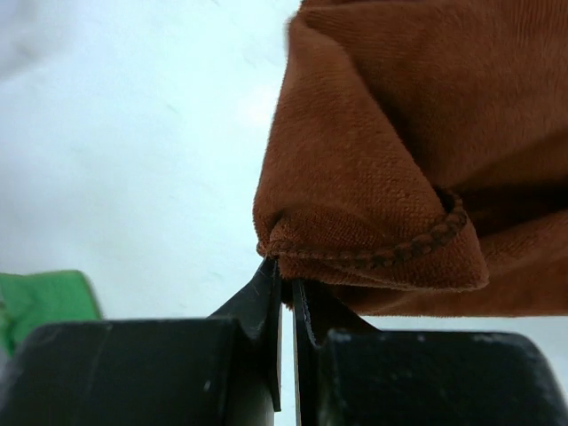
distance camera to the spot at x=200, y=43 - 0.26 m.
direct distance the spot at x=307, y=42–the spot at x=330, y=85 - 0.02 m.
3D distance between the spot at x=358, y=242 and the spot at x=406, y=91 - 0.06 m.
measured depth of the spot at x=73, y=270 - 0.45 m.
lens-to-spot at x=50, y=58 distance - 0.36 m.
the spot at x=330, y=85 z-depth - 0.12 m.
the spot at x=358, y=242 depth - 0.10 m.
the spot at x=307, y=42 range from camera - 0.13 m.
